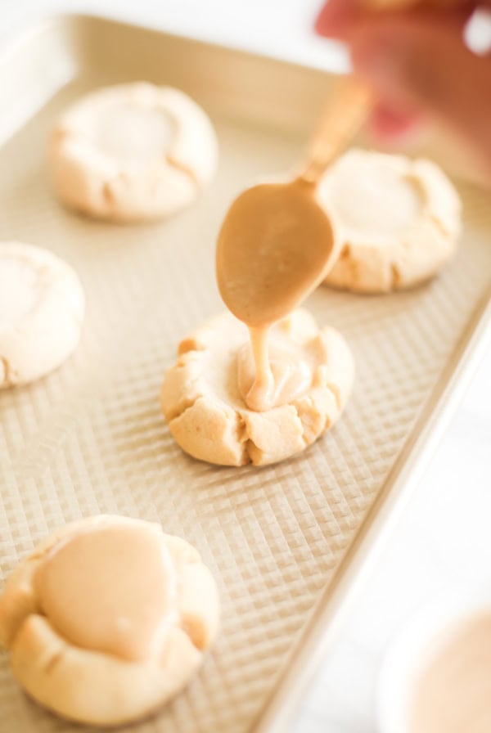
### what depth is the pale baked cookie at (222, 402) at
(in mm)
~388 mm

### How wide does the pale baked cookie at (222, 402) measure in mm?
~58 mm

